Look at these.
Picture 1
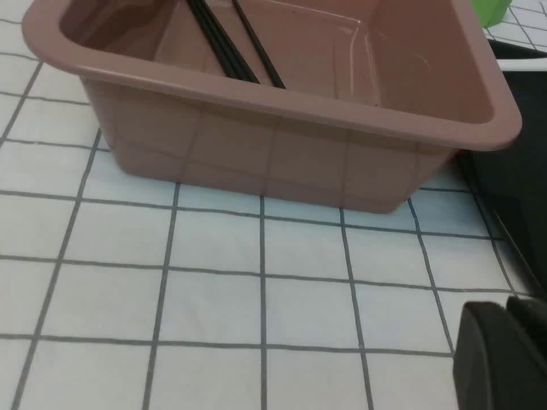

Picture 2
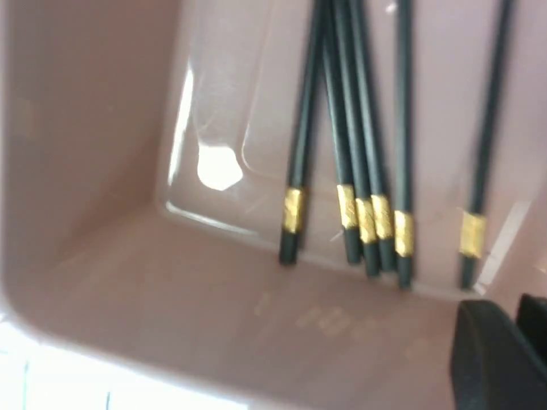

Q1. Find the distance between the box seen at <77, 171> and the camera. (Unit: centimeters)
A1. 19.5 cm, roughly.

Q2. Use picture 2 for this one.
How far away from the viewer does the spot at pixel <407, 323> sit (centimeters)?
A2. I'd estimate 22.8 cm.

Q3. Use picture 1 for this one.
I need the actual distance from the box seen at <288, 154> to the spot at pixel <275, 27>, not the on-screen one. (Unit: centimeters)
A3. About 21.8 cm.

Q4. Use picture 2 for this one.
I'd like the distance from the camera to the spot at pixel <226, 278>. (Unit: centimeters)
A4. Around 22.7 cm.

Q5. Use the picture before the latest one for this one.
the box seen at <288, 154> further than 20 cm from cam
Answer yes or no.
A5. yes

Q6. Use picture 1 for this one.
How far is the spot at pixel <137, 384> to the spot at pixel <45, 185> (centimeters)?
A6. That's roughly 12.1 cm.

